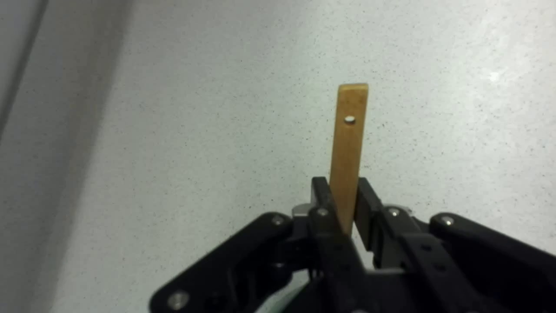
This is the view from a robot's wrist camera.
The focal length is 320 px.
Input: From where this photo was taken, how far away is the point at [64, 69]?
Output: Estimated at 49.2 cm.
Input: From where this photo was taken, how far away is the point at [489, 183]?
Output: Estimated at 30.4 cm.
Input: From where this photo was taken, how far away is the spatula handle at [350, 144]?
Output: Estimated at 14.5 cm.
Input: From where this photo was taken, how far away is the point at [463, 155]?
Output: Estimated at 31.8 cm.
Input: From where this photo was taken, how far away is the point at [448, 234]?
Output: Estimated at 11.4 cm.
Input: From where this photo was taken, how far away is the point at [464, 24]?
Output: Estimated at 35.3 cm.
